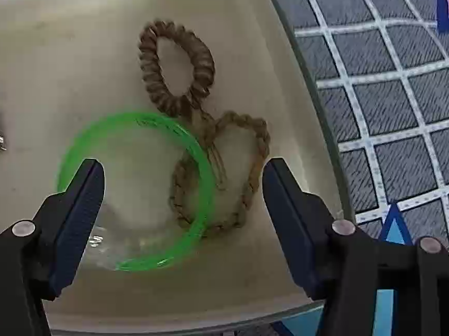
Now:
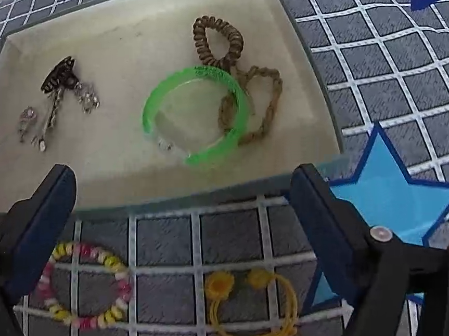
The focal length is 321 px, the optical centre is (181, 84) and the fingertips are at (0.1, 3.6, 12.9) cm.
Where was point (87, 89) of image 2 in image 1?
out of view
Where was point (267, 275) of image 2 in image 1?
out of view
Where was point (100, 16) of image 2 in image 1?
[24, 8]
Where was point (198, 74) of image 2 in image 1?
[143, 121]
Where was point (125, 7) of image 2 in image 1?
out of view
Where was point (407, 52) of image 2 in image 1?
[435, 95]
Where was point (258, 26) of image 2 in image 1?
[238, 41]
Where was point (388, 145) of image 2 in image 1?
[404, 235]
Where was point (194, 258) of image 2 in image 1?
out of view
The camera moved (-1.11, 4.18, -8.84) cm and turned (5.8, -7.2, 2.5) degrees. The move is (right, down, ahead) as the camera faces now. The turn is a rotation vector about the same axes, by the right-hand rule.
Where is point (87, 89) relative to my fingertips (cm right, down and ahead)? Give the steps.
In image 1: out of view, so can't triangulate
Estimated depth ≈ 27.1 cm
Right of the camera ≈ -8.2 cm
Down from the camera ≈ 0.4 cm
Offset = (right, down, depth) − fingertips = (-8.2, 0.4, 27.1) − (0.1, 3.6, 12.9) = (-8.3, -3.2, 14.2) cm
If I closed now, would that point be between the fingertips? no
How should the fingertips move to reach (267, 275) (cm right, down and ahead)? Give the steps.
In image 1: out of view, so can't triangulate
Estimated depth ≈ 15.4 cm
Right of the camera ≈ 4.9 cm
Down from the camera ≈ 10.9 cm
Offset = (right, down, depth) − fingertips = (4.9, 10.9, 15.4) − (0.1, 3.6, 12.9) = (4.8, 7.3, 2.5) cm
If I closed now, would that point be between the fingertips? no
